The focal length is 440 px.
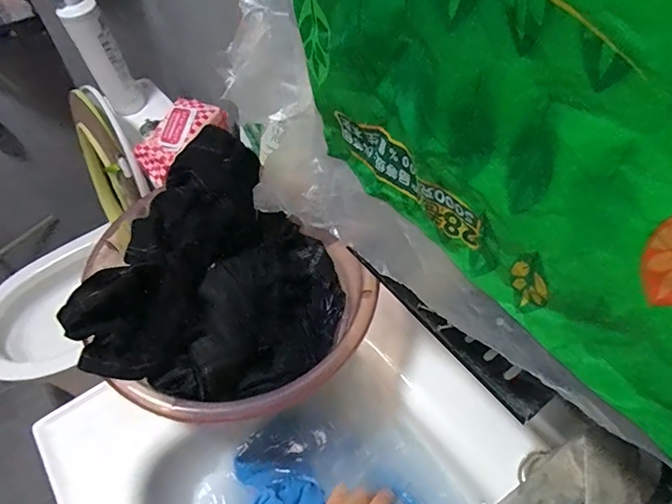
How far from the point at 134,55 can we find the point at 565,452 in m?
1.14

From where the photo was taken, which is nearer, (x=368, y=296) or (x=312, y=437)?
(x=368, y=296)

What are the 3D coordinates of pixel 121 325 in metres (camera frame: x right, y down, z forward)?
(-0.214, 0.073, 0.438)

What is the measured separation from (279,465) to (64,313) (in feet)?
1.04

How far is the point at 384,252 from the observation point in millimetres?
328

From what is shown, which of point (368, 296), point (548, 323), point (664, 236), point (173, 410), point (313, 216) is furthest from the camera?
point (368, 296)

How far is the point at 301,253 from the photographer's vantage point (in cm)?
60.5

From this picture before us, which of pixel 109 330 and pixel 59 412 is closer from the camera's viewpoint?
pixel 109 330

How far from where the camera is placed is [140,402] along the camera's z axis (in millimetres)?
431

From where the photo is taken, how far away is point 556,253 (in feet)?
0.64

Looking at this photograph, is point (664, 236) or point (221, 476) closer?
point (664, 236)

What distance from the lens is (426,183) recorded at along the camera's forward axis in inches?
9.91

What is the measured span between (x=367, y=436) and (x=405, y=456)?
5.3 centimetres

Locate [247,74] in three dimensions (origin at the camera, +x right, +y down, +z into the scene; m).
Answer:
(-0.068, -0.135, 0.335)

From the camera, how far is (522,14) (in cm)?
14.9

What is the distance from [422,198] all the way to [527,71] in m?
0.11

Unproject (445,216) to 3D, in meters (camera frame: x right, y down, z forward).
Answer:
(0.065, -0.021, 0.260)

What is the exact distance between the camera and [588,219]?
170 millimetres

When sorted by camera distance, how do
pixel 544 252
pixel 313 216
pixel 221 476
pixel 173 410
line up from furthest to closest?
pixel 221 476
pixel 173 410
pixel 313 216
pixel 544 252

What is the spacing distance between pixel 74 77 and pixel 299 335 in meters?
0.96

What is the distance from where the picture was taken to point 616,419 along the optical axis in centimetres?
21.6

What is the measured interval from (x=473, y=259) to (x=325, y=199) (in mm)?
150

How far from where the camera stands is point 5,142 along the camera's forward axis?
1290 millimetres
